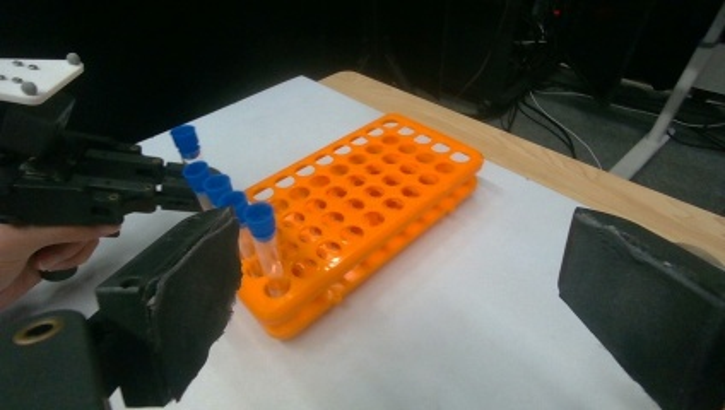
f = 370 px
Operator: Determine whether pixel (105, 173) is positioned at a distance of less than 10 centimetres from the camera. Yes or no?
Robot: no
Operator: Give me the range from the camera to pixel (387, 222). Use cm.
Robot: 28.5
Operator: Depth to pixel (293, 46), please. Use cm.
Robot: 130.3
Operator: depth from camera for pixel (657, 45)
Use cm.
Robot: 165.4
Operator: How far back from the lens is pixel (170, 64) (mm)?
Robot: 965
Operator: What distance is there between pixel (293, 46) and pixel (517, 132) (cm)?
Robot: 98.8
